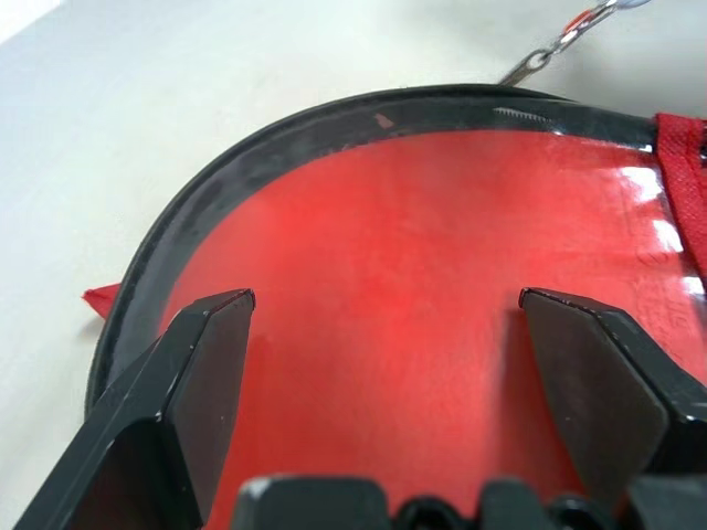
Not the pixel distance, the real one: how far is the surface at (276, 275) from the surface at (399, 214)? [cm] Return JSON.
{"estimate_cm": 4.1}
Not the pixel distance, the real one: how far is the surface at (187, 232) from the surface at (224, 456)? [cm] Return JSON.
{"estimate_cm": 7.9}
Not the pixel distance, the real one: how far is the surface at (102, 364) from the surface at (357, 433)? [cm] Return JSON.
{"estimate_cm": 6.7}
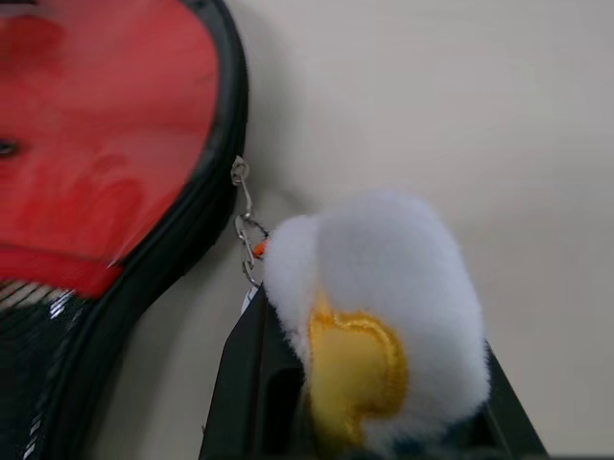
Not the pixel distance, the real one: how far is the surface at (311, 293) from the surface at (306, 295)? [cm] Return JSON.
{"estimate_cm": 0.1}
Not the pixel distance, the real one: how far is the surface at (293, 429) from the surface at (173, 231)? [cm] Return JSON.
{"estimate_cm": 6.9}
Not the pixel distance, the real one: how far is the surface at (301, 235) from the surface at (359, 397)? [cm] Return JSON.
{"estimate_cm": 2.9}
